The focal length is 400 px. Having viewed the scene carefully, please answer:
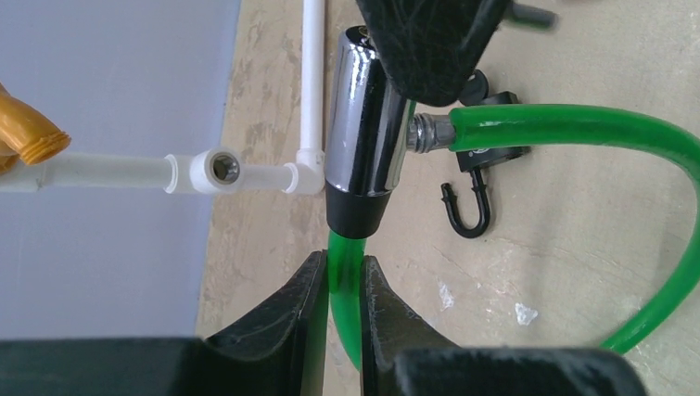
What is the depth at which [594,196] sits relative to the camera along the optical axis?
266 millimetres

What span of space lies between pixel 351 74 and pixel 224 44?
0.639 m

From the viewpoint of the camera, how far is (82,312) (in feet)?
1.992

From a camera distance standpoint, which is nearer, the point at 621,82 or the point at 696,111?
the point at 696,111

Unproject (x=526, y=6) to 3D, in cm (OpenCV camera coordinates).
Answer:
(13.7, -14.9, 30.2)

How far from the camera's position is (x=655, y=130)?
0.120 m

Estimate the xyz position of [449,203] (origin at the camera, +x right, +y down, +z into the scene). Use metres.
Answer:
(0.085, 0.005, 0.340)

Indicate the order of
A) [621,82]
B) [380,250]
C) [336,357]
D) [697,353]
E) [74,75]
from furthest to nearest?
[74,75] → [336,357] → [380,250] → [621,82] → [697,353]

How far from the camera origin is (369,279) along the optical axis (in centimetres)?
11.1

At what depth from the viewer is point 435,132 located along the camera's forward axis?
108 millimetres

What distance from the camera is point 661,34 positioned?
242 millimetres

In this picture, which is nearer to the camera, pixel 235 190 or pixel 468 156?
pixel 468 156

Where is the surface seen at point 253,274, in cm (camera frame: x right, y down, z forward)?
(-13.6, 10.9, 56.9)

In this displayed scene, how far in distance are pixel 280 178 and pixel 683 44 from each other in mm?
339

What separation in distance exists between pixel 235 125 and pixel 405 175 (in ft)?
1.134

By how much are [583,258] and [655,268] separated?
0.042 metres

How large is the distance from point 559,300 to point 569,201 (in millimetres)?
72

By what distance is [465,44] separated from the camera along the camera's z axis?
0.229ft

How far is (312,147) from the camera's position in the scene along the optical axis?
44.9cm

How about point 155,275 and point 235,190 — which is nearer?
point 235,190

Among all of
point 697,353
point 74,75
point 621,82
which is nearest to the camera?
point 697,353

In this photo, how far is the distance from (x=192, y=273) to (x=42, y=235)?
0.226 metres

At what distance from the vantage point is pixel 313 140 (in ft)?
1.475
